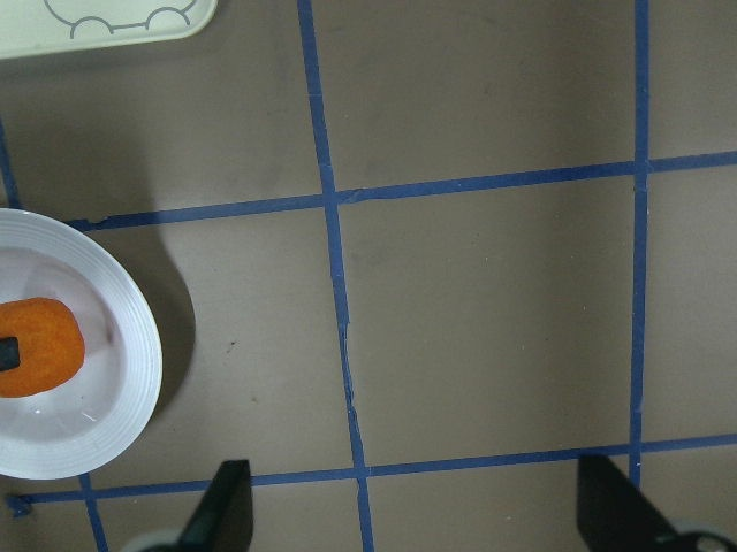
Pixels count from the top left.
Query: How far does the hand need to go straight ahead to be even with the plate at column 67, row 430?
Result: around 27.0 cm
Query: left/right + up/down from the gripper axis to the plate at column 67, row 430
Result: left by 26.3 cm, then down by 9.4 cm
